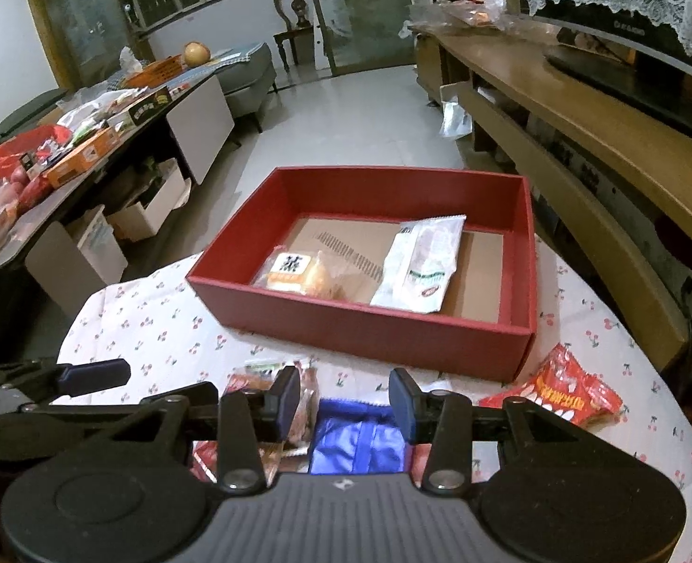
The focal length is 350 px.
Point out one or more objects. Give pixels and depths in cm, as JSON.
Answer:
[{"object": "round cake packet", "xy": [297, 273], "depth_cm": 30.4}, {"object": "long white packet", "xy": [427, 268], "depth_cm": 30.4}, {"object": "red box", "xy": [364, 334], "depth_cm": 25.5}, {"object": "blue pouch", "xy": [364, 442], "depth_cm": 21.4}, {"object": "red crinkled bag", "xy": [561, 390], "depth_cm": 21.0}]

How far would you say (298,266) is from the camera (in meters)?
0.309

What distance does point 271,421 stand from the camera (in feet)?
0.298

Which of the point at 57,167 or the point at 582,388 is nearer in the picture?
the point at 582,388

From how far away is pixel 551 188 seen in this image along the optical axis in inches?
14.99

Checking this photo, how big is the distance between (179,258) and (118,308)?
610mm

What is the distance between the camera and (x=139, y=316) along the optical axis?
14.63 inches

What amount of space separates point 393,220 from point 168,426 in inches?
14.03

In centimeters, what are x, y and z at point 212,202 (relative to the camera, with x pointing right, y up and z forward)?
(-47.3, 28.2, 116.4)

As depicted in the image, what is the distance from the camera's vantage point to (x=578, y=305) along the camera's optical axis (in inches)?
10.75

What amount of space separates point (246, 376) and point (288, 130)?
4.933 ft

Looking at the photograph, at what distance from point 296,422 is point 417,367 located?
104mm

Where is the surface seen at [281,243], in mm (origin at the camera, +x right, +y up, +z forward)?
(-76, 45, 409)

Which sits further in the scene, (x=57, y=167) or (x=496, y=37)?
(x=496, y=37)

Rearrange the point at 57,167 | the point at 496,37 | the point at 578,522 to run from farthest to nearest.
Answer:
the point at 496,37
the point at 57,167
the point at 578,522

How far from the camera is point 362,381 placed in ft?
0.883

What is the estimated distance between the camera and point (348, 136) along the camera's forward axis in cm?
133.2

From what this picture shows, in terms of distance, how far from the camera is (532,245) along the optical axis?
9.46 inches
